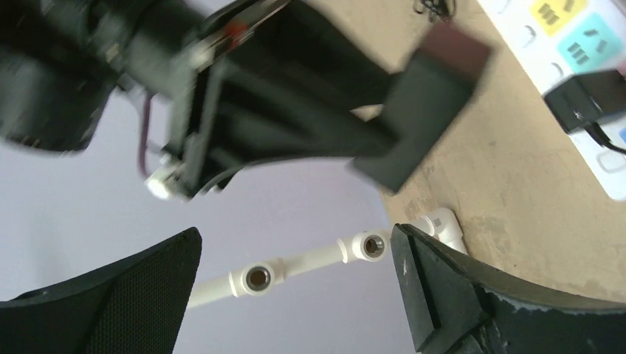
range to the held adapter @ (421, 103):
0.125m
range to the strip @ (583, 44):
0.240m
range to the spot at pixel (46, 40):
0.172m
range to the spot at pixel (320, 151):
0.152m
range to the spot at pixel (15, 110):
0.172m
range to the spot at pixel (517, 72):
0.326m
